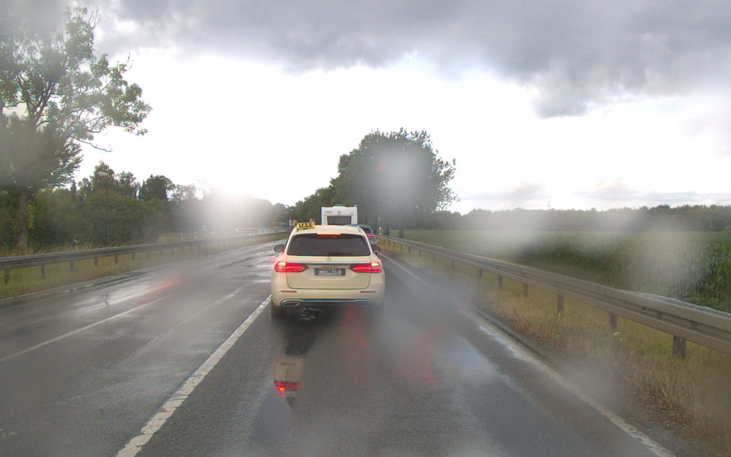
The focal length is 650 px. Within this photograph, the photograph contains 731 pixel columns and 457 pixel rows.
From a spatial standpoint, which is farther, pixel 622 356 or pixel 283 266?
pixel 283 266

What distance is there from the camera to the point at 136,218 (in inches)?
2450

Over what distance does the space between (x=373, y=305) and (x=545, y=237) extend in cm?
2752

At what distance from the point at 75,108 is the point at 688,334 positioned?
94.5ft

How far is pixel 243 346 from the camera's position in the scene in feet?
27.4

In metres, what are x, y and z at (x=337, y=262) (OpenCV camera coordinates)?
(-0.41, 0.48, 9.53)

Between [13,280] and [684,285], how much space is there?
66.4ft

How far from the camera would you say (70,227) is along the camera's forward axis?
5293 centimetres

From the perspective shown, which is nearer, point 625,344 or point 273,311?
point 625,344

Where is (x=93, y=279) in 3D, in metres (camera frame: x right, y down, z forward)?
(-8.09, 1.46, 19.29)

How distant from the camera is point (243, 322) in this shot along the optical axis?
10234mm

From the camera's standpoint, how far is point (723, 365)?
661 centimetres

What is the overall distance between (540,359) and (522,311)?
3.25 m

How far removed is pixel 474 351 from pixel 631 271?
19.1 meters

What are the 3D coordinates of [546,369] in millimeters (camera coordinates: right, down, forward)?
(1894, 1410, 6830)

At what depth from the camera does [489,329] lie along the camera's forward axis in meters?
9.67

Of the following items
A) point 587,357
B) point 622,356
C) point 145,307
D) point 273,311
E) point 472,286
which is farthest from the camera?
point 472,286

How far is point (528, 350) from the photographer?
7.90 metres

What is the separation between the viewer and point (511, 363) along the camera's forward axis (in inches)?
287

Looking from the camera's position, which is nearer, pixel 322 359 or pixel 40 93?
pixel 322 359

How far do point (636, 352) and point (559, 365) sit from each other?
1.34 meters

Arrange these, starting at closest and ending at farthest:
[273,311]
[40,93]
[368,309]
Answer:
[368,309] → [273,311] → [40,93]

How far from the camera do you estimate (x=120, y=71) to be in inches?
1238
